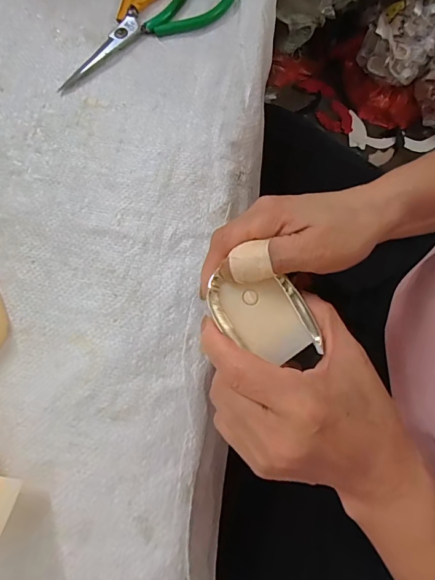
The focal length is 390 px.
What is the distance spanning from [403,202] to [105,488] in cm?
26.8

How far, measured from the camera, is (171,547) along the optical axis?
27.9 centimetres

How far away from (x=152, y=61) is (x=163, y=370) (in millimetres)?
265

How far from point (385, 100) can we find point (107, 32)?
90.8 cm

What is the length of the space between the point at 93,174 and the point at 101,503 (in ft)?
0.779

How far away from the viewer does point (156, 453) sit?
28.7 centimetres

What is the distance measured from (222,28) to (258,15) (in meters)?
0.037

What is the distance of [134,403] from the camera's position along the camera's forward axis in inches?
11.49

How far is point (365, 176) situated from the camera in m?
0.487

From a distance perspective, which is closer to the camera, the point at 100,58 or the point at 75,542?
the point at 75,542

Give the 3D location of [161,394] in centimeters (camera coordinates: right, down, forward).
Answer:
(-3.8, 6.9, 29.1)

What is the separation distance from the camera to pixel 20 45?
344 mm

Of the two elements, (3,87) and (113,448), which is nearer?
(113,448)

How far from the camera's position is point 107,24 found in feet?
1.091

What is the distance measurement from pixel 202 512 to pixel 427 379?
0.180m

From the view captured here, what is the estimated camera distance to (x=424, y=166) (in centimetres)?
24.4

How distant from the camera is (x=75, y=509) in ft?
0.942

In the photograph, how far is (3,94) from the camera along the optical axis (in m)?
0.336

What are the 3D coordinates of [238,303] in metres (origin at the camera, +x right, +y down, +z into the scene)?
(0.013, 0.006, 0.226)

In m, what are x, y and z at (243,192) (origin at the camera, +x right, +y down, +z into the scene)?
(0.023, -0.086, 0.322)

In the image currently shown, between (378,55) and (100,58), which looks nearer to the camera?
(100,58)

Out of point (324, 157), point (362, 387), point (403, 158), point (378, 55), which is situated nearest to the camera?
point (362, 387)

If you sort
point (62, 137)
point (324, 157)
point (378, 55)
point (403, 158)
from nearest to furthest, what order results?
point (62, 137), point (324, 157), point (378, 55), point (403, 158)
